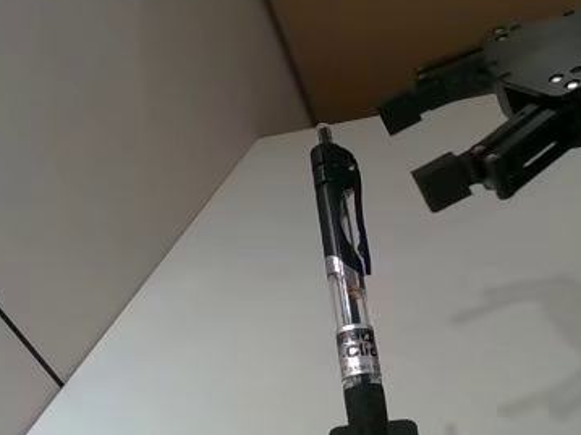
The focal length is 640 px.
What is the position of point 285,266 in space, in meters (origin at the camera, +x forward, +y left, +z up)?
(0.581, 0.004, -0.044)

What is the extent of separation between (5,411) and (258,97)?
50.3cm

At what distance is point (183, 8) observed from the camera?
0.732 metres

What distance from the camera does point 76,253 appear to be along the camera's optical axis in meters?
0.578

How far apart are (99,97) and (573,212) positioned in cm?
44.0

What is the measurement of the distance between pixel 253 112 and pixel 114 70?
243mm

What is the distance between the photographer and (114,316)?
0.607 metres

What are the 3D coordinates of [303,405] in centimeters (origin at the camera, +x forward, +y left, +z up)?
(42.6, -0.9, -12.6)

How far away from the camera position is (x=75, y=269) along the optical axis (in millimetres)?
575

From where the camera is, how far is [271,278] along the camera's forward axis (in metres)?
0.572

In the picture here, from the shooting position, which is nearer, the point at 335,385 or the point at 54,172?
the point at 335,385

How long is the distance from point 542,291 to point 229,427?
9.44 inches

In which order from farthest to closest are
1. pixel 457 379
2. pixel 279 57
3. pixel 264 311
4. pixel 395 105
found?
1. pixel 279 57
2. pixel 264 311
3. pixel 457 379
4. pixel 395 105

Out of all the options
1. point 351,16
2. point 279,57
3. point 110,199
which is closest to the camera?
point 110,199

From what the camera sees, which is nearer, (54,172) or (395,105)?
(395,105)

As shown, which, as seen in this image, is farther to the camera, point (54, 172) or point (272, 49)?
point (272, 49)

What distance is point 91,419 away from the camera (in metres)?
0.488

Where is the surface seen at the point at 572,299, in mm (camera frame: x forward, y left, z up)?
(428, -196, -58)

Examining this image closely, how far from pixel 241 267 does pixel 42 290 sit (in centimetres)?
17.1

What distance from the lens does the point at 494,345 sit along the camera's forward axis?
0.416 m

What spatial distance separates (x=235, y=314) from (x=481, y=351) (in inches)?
8.44

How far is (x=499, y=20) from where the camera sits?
753 mm

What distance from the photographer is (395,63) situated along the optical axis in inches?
33.09
